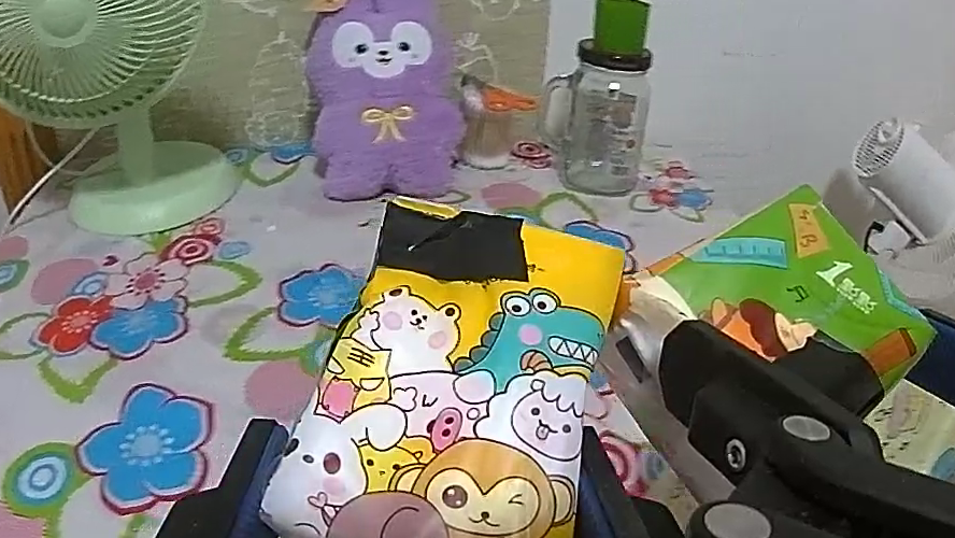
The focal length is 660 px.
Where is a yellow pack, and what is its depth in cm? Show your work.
Location: (454, 408)
Opposite edges: (326, 363), (583, 439)
Size in the image = √((583 - 326)² + (439 - 363)²) = 268 px
Real size ≈ 4.5 cm
Distance from the camera = focal length · real size / size in the image = 660 · 4.5 / 268 = 11.1 cm
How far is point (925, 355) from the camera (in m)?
0.126
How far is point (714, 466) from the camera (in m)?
0.094
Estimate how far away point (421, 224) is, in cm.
13.0
